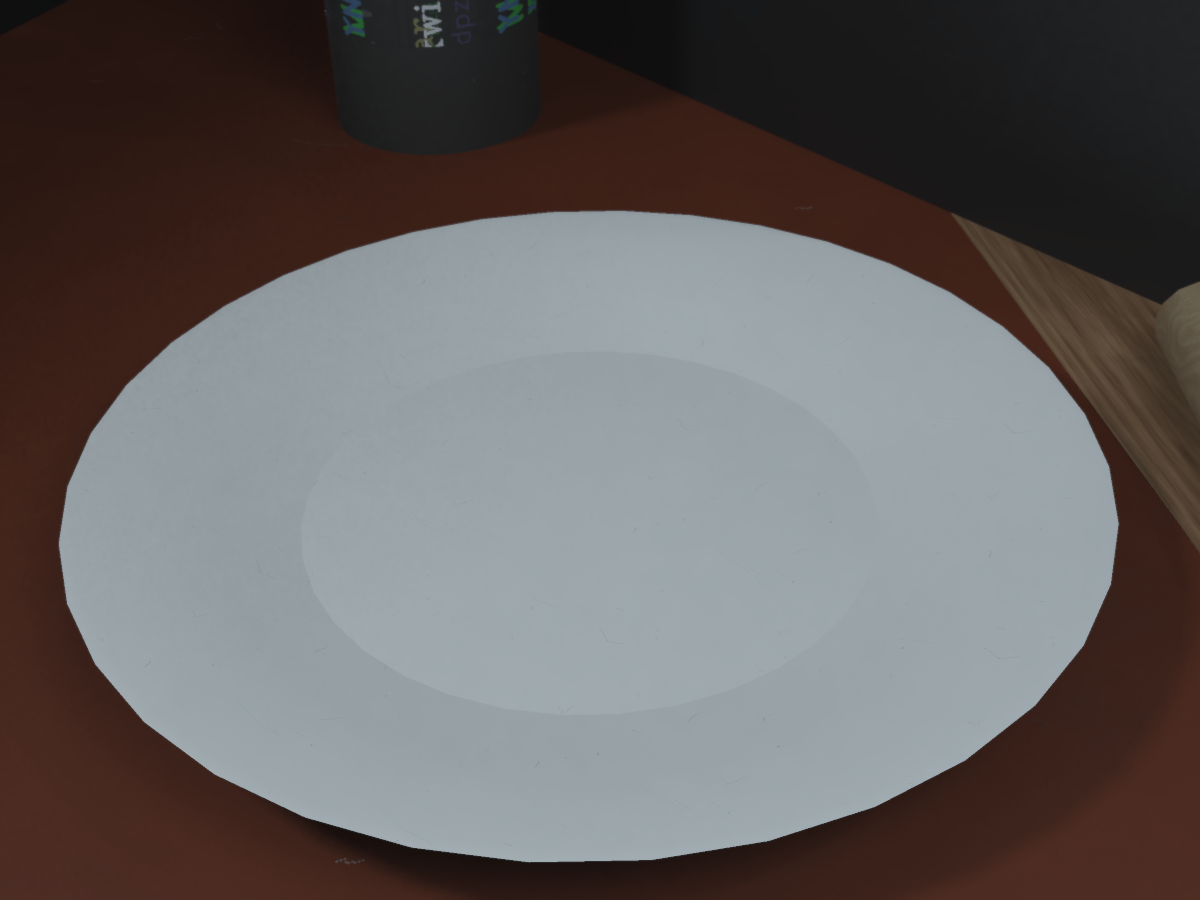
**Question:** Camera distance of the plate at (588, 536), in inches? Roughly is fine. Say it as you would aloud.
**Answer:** fourteen inches

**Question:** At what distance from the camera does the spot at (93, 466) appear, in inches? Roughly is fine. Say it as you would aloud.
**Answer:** fourteen inches

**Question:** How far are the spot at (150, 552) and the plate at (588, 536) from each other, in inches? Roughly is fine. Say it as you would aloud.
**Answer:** four inches

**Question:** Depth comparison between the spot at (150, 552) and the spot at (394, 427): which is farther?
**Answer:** the spot at (394, 427)

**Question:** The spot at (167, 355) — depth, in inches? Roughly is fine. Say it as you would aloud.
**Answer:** sixteen inches

